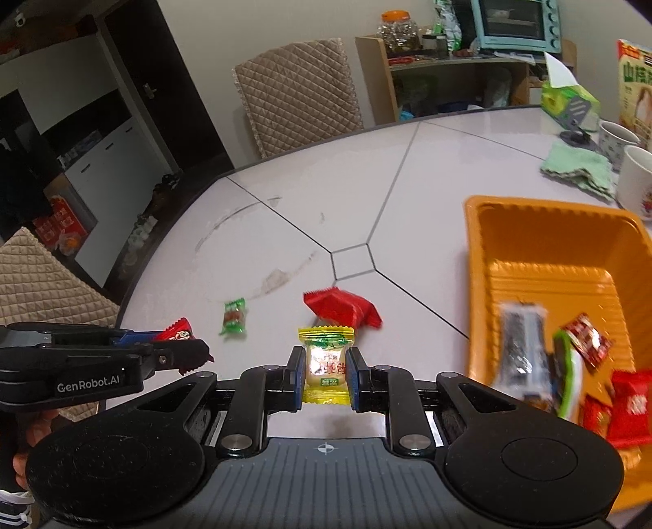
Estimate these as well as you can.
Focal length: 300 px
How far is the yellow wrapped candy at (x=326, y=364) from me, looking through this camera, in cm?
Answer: 14.2cm from the camera.
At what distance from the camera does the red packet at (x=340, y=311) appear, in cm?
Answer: It's roughly 26.9cm from the lens.
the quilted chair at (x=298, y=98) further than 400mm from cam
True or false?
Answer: True.
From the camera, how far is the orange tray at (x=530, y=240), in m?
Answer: 0.258m, roughly.
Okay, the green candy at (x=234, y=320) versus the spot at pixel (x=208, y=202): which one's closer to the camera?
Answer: The nearer one is the green candy at (x=234, y=320).
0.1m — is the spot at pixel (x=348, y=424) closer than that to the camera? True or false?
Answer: False.
